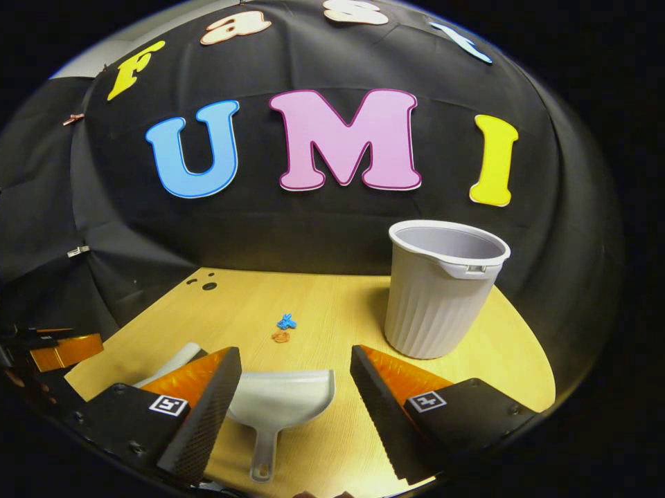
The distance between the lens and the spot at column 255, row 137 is 503 millimetres.
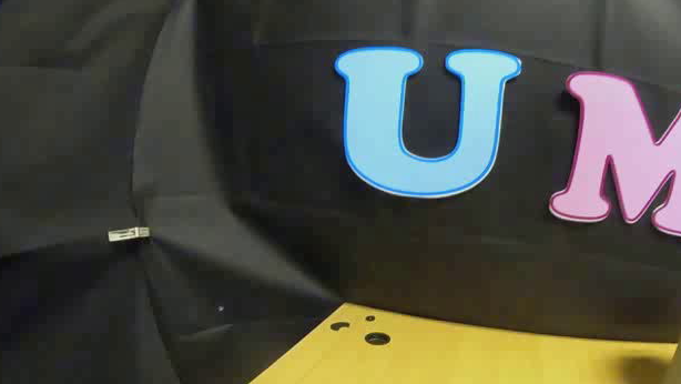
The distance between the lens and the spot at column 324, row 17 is 639 millimetres.
